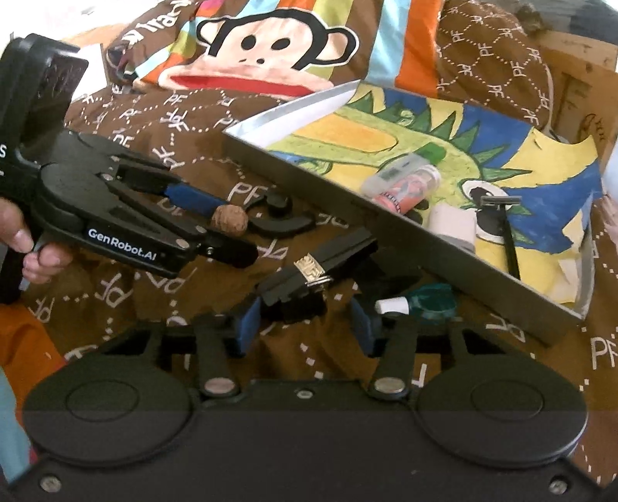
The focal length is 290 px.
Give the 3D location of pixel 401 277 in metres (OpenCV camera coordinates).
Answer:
(0.056, 0.024, 0.165)

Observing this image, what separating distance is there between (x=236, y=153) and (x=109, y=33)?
651mm

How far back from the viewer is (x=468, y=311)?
15.7cm

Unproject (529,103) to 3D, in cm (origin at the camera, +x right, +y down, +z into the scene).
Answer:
(37.2, -22.3, 33.3)

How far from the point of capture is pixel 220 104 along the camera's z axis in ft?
1.19

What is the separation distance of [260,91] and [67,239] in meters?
0.41

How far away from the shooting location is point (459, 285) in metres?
0.16

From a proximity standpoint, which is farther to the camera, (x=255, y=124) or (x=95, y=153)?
(x=255, y=124)

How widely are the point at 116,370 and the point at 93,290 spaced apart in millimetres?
155

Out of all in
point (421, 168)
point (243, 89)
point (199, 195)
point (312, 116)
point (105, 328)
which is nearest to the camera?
point (105, 328)

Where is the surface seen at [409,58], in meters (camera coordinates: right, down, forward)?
(0.189, -0.332, 0.434)

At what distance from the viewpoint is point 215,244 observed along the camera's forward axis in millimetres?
152

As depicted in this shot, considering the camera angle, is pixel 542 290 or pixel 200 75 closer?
pixel 542 290

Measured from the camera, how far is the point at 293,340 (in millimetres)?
139

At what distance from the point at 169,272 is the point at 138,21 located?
0.73 m

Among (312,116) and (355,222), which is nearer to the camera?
(355,222)

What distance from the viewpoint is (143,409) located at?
0.04 metres

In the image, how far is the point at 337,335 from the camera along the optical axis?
14.5 centimetres

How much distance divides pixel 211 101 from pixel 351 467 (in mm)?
439

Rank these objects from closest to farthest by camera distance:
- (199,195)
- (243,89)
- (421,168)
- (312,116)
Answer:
(199,195), (421,168), (312,116), (243,89)

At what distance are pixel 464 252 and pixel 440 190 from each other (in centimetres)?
11.4

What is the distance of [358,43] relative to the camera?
46.3cm

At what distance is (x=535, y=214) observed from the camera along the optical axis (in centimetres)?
20.8
